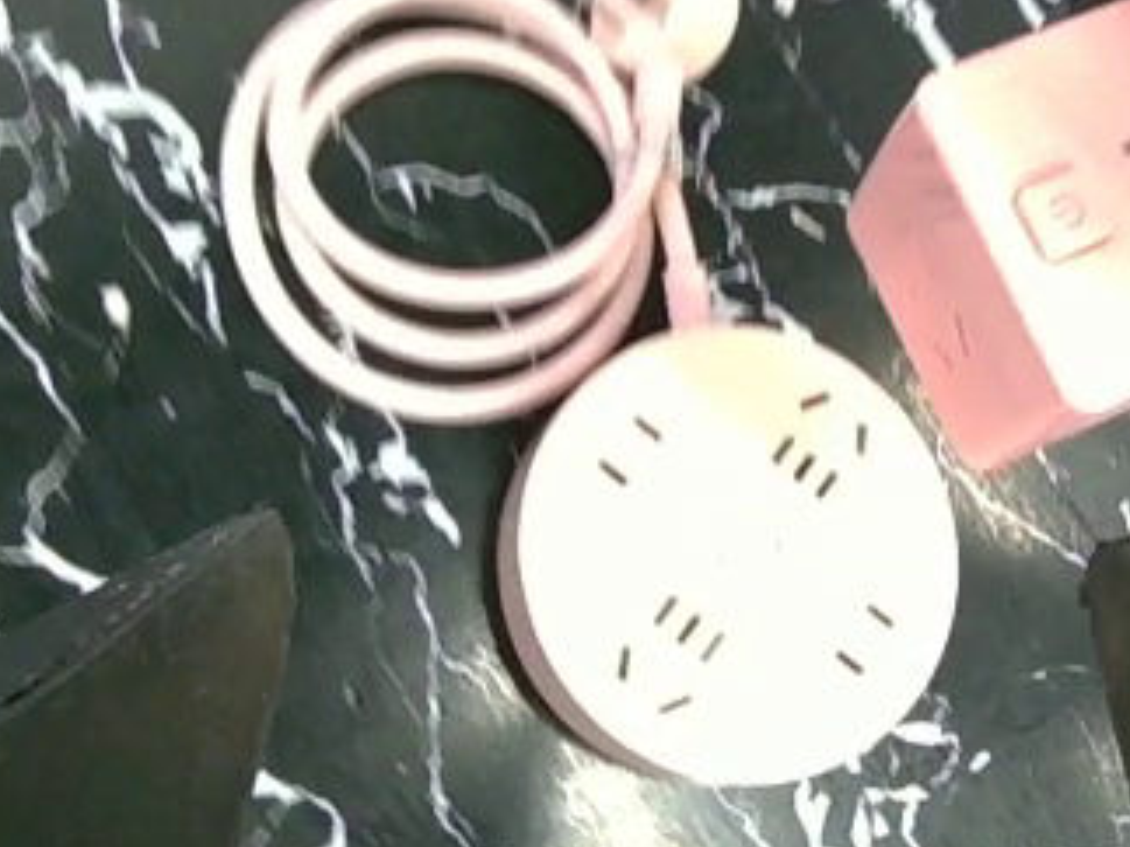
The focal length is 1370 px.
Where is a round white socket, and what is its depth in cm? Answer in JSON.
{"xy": [729, 540], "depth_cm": 29.6}
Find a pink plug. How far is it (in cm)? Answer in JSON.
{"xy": [1096, 201], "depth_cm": 21.0}
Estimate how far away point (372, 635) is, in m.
0.298
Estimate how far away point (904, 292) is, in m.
0.248
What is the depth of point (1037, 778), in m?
0.332
